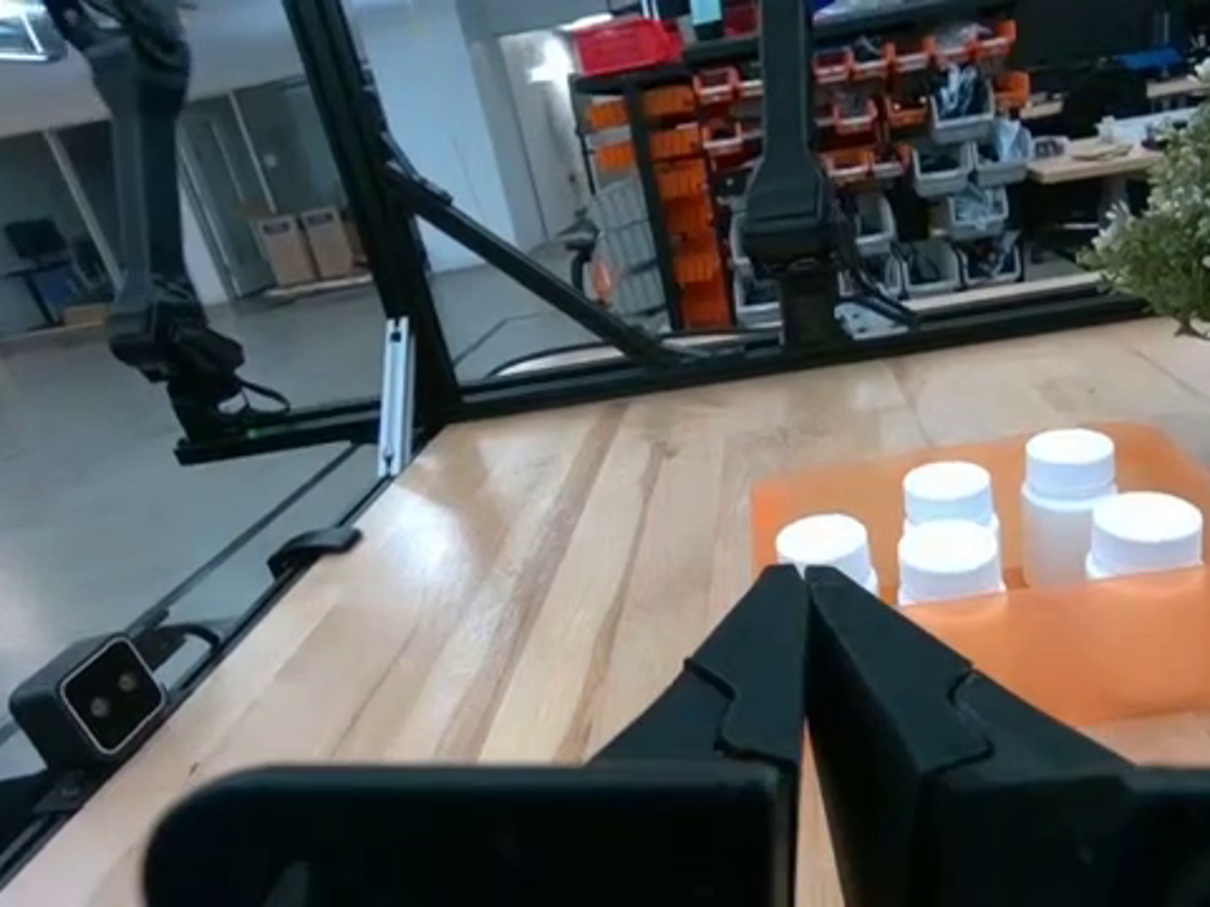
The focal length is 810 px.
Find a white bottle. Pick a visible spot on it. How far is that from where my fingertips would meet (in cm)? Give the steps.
Where the fingertips would meet: at (795, 595), depth ≈ 10.9 cm
White bottle: at (951, 568), depth ≈ 28.2 cm
Ahead = object depth - fingertip depth = 28.2 - 10.9 = 17.3 cm
Right of the fingertips ≈ 7.1 cm
Down from the fingertips ≈ 2.0 cm
Distance = √(ahead² + right² + down²) = √(17.3² + 7.1² + 2.0²) = 18.8 cm
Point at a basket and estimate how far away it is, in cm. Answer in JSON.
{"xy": [1130, 646], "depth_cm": 27.5}
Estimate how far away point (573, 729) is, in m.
0.347
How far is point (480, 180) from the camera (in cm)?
460.5
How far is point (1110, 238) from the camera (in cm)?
42.3
